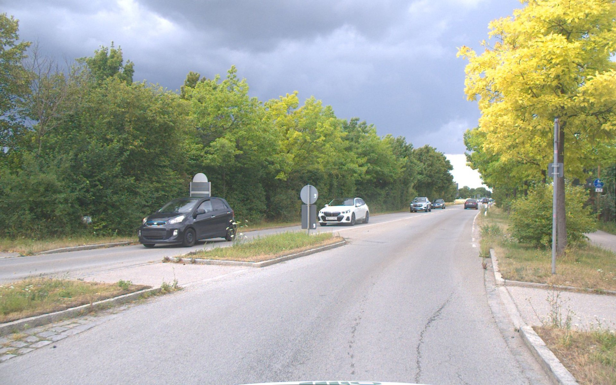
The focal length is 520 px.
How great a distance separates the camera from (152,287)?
753cm

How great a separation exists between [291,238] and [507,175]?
18.8 metres

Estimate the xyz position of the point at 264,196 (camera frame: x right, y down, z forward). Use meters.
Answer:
(-2.83, 0.40, 30.45)

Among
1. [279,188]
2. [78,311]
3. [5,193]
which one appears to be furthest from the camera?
[279,188]

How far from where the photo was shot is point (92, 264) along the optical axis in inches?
416

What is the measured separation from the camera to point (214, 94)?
2698 centimetres

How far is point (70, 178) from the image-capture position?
17.0 meters

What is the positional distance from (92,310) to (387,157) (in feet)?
154

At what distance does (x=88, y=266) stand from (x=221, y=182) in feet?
52.8

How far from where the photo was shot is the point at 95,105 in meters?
19.7

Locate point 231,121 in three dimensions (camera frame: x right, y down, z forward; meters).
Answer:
(-4.58, -3.64, 29.02)

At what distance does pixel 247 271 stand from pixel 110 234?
10.00 meters

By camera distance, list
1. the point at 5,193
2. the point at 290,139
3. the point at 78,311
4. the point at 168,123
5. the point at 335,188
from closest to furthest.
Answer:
the point at 78,311 → the point at 5,193 → the point at 168,123 → the point at 290,139 → the point at 335,188

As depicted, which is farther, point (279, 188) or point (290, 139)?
point (279, 188)

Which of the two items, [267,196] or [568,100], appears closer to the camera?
[568,100]

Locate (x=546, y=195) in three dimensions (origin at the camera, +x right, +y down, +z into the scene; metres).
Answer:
(6.66, 0.18, 14.78)

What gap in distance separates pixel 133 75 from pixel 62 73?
5407mm

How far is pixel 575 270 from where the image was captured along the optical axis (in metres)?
9.23

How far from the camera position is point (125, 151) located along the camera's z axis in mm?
19248

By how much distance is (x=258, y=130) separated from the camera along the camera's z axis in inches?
1060

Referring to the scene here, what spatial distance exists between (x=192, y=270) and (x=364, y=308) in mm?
4332

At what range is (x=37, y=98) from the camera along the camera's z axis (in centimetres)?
1664
